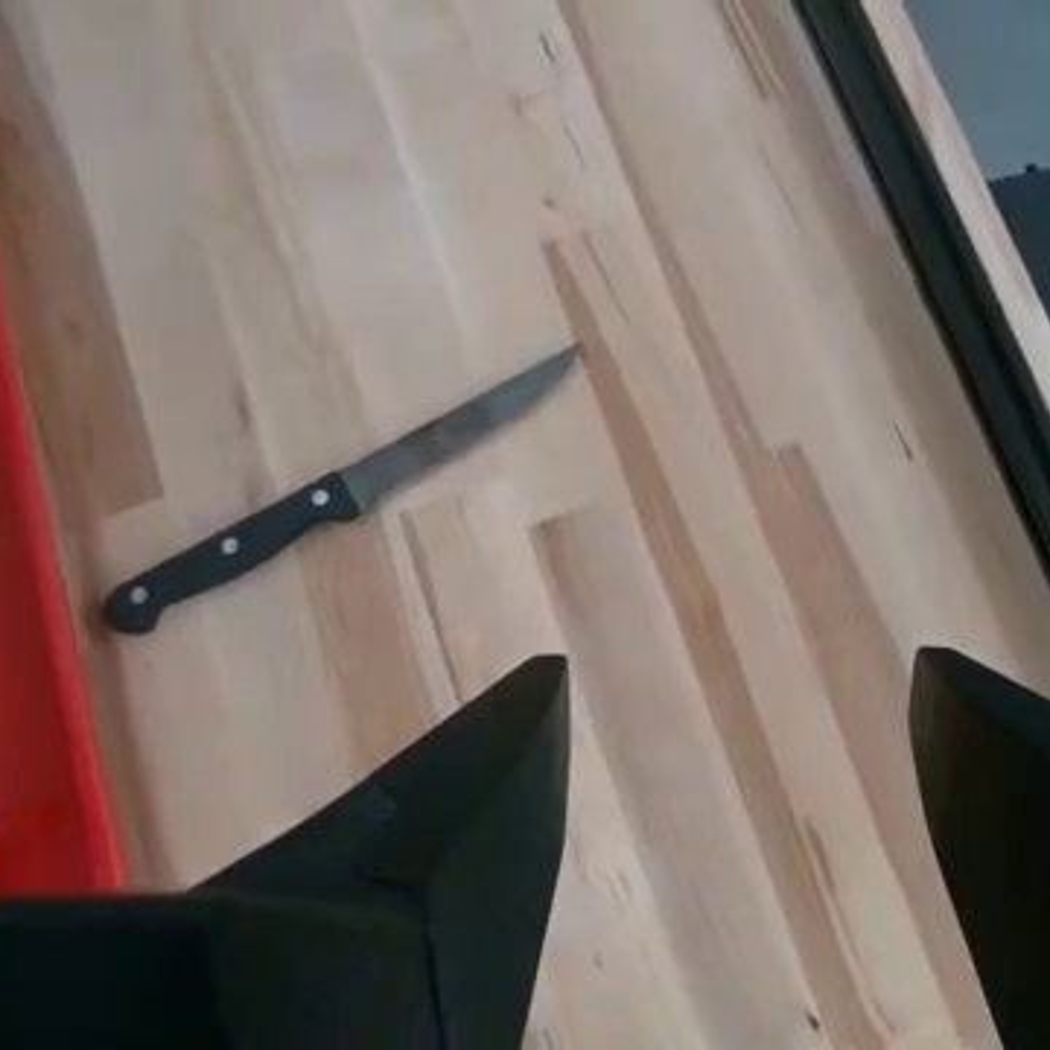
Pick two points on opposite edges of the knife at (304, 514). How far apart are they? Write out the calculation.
True span ≈ 20.5 cm
Edge pixels: (108, 622), (571, 369)
Apparent span = √((571 − 108)² + (622 − 369)²) = 528 px
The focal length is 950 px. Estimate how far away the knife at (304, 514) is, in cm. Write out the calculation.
Depth = focal length × true span / apparent span = 950 × 20.5 / 528 = 36.9 cm
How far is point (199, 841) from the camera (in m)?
0.36
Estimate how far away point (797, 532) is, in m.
0.37
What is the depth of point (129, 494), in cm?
38.2
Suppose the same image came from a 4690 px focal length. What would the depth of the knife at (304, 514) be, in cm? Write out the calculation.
Depth = focal length × true span / apparent span = 4690 × 20.5 / 528 = 182.1 cm
